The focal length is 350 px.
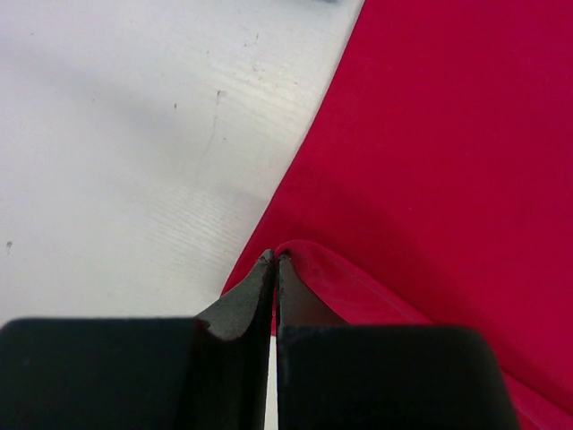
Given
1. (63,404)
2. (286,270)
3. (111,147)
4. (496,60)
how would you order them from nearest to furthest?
(63,404) < (286,270) < (496,60) < (111,147)

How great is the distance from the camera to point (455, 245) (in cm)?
22.5

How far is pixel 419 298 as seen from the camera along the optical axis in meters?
0.23

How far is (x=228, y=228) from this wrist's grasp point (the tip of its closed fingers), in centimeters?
9.1

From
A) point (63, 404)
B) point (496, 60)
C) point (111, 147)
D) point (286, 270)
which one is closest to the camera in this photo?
point (63, 404)

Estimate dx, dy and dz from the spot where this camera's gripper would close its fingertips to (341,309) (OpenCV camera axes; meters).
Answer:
(0.039, 0.033, 0.070)

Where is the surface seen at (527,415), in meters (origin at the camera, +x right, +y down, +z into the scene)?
(0.160, 0.134, 0.234)

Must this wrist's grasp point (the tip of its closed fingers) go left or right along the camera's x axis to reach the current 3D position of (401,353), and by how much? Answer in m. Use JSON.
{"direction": "right", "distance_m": 0.018}

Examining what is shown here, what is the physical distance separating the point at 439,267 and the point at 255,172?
0.443ft

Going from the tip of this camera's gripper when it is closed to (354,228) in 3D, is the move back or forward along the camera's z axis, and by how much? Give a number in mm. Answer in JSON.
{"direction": "forward", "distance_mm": 78}

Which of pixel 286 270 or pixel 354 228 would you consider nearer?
pixel 286 270

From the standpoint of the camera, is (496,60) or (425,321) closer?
(496,60)

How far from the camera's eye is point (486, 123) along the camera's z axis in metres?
0.21

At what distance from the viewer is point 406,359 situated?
0.03 metres

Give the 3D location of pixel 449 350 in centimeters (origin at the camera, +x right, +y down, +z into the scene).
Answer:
(1.5, 1.2, 3.2)

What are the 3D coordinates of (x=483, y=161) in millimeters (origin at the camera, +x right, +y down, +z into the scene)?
(119, -35, 215)

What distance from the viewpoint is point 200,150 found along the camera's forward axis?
0.22m

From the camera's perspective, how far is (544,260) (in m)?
0.22

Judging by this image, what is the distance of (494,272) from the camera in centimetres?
22.8

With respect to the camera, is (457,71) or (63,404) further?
(457,71)

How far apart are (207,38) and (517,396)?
308 millimetres

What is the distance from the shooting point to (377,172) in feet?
0.72

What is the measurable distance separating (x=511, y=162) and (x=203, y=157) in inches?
7.60

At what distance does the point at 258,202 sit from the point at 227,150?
0.04m

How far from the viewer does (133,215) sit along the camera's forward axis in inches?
9.18

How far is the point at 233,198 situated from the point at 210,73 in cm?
7.9

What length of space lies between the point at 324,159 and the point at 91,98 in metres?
0.15
